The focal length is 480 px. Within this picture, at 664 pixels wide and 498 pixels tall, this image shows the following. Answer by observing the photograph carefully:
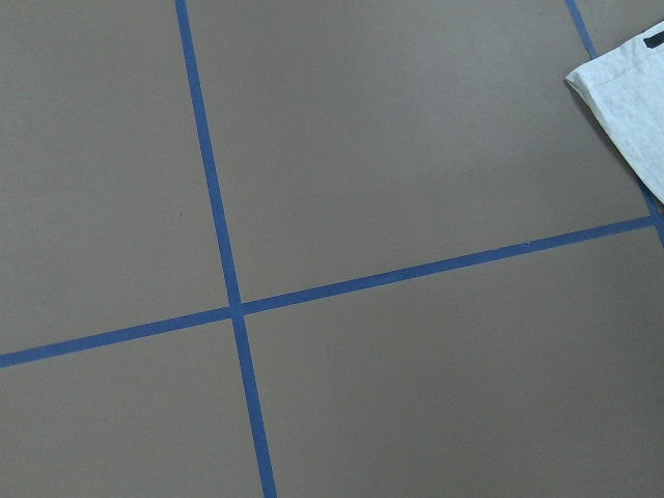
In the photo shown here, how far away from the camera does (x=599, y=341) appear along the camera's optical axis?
1.408 feet

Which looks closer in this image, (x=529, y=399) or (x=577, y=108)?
(x=529, y=399)

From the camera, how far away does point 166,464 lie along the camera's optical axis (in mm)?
379

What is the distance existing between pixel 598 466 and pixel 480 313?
0.517 feet

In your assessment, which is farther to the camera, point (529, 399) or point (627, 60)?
point (627, 60)

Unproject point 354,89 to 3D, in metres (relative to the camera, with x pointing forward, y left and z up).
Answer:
(0.468, -0.021, 0.157)

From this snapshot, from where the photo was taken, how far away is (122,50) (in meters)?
0.46

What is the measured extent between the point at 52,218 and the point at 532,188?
0.43m

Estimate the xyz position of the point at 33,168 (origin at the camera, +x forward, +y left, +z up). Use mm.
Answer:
(425, 264, 74)

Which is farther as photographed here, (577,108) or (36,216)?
(577,108)

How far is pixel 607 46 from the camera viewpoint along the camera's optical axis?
1.652ft

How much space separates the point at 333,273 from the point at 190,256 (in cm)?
12.5

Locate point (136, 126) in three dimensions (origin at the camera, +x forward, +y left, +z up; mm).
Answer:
(442, 179, 115)

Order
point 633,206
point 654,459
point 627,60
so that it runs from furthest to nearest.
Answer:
point 627,60
point 633,206
point 654,459

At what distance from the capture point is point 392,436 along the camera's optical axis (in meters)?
0.40

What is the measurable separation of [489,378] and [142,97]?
402 mm

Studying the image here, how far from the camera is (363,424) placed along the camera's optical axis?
0.40 m

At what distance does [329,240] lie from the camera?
0.43 m

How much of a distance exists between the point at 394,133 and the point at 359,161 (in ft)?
0.15

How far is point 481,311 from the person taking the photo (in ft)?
1.40

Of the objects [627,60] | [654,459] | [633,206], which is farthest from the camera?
[627,60]

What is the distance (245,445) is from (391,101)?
337 millimetres

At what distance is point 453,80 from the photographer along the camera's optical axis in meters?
0.48
